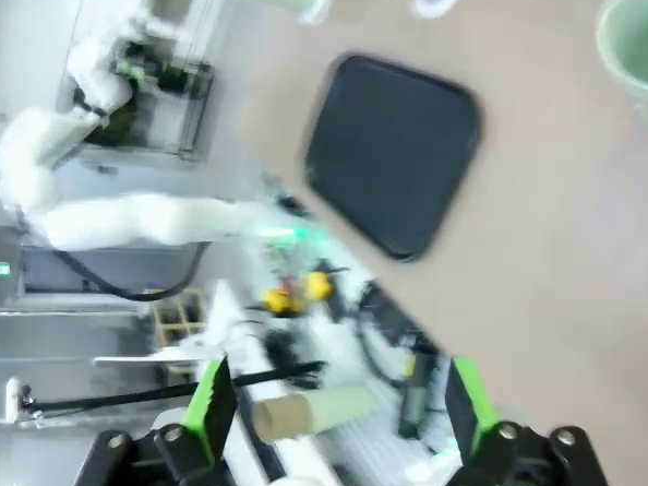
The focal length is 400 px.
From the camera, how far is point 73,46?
9.823 ft

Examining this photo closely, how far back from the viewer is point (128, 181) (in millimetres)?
3705

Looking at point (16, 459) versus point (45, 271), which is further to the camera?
point (45, 271)

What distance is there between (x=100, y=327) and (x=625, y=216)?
4.013 meters

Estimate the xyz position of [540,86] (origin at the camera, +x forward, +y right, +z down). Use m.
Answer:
(0.381, 0.245, -0.180)

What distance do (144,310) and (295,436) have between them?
315.5 cm

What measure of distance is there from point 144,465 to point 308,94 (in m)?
0.770

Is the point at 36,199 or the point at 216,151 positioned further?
the point at 216,151

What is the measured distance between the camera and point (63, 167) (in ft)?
10.729

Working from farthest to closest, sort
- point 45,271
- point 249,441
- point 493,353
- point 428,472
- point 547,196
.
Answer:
point 45,271 > point 249,441 > point 428,472 > point 493,353 > point 547,196

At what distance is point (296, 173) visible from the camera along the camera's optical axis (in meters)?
0.794

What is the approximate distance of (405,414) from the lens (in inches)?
26.24

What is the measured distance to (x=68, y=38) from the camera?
2.966 m

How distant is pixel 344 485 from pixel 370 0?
1053 millimetres

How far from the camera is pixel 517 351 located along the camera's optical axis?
403 mm

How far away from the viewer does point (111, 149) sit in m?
3.606

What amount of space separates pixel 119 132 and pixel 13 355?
7.707 ft

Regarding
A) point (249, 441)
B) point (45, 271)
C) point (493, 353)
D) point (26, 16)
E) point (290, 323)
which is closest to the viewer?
point (493, 353)

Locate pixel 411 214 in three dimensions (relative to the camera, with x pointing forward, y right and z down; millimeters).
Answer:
(543, 122, -40)

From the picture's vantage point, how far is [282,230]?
1.023m

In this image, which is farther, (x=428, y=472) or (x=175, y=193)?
(x=175, y=193)

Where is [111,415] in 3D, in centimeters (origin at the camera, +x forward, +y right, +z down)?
(273.3, -175.9, 140.2)

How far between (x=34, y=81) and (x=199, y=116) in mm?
1883
